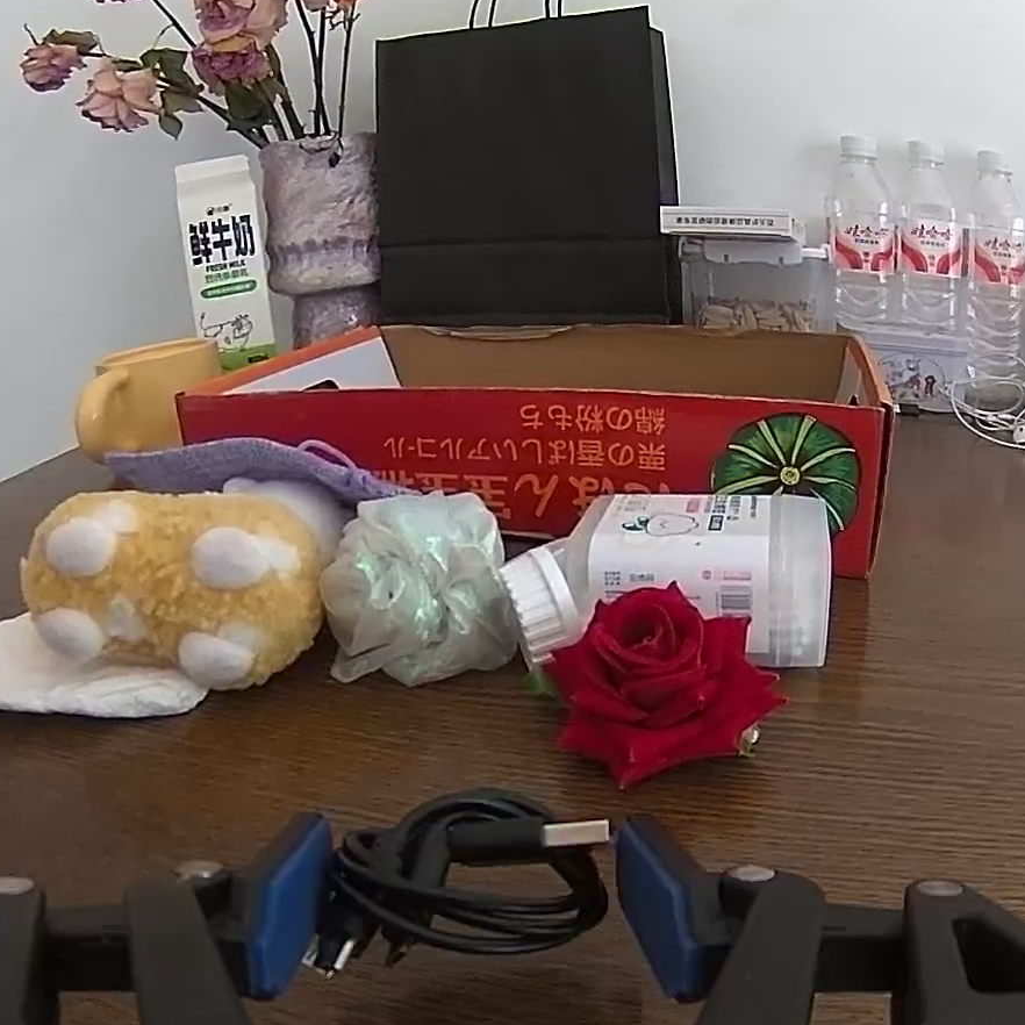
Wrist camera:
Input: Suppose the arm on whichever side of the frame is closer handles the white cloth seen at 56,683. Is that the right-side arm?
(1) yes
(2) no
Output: 2
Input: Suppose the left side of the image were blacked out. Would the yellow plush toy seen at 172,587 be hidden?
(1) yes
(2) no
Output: 1
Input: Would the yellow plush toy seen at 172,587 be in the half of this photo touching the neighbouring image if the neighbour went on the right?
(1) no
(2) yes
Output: 1
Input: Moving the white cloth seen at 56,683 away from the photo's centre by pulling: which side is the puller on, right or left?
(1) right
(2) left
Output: 2
